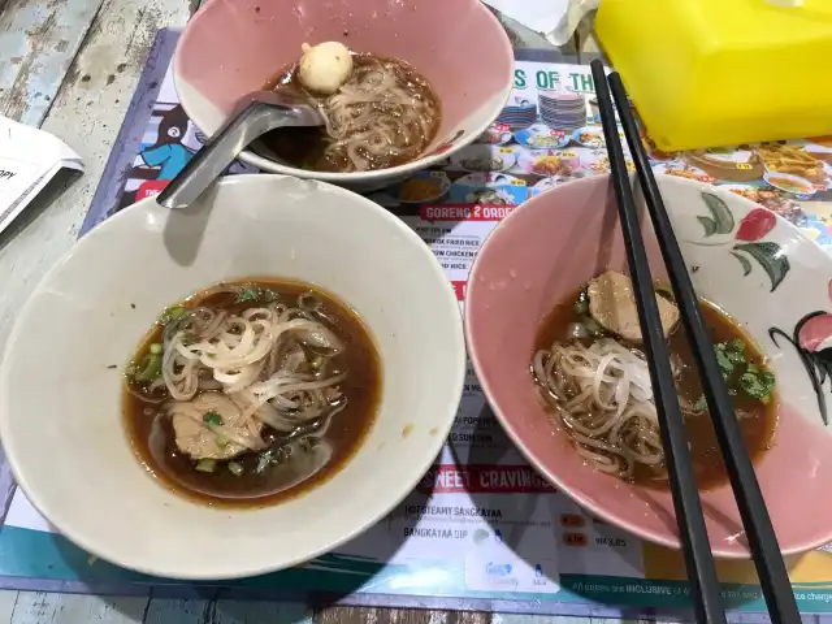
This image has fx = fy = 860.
[INFO] the metal spoon observed depth: 34.6 cm.
